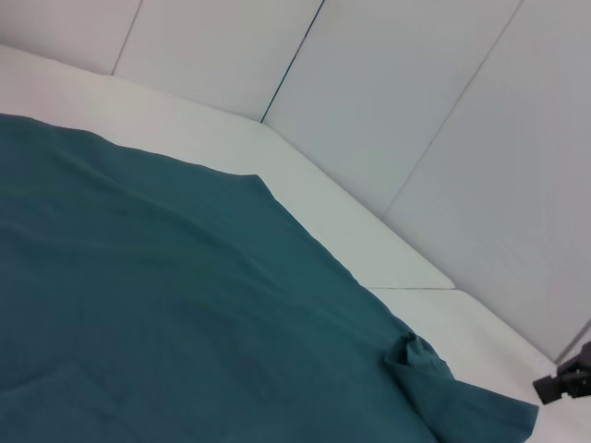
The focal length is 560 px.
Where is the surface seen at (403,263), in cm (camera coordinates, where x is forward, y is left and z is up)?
(89.0, -17.9, -6.1)

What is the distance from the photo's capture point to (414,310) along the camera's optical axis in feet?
2.414

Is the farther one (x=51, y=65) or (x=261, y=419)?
(x=51, y=65)

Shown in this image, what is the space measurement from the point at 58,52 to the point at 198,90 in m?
0.282

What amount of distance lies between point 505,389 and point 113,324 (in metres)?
0.471

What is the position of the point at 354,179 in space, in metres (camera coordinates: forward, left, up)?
(1.109, -0.127, 0.090)

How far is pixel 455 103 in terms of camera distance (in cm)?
96.6

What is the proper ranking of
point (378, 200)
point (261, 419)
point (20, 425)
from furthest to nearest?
point (378, 200), point (261, 419), point (20, 425)

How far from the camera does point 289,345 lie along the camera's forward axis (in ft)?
1.649

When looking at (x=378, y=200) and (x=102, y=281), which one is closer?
(x=102, y=281)

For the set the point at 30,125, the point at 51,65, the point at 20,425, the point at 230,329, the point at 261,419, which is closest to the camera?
the point at 20,425

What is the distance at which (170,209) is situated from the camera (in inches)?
24.51

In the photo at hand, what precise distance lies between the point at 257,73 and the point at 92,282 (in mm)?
816

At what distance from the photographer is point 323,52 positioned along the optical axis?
3.792 ft

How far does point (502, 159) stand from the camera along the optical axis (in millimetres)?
912

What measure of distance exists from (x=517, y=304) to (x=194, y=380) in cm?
63.9

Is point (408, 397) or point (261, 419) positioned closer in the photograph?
point (261, 419)

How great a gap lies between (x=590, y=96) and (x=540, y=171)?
0.125m

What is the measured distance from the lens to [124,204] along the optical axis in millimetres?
580

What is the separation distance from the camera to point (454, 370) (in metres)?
0.638

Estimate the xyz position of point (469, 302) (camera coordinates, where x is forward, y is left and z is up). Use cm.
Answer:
(88.9, -28.3, -12.1)

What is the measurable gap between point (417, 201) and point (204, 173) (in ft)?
1.377

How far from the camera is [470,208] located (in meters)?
0.943
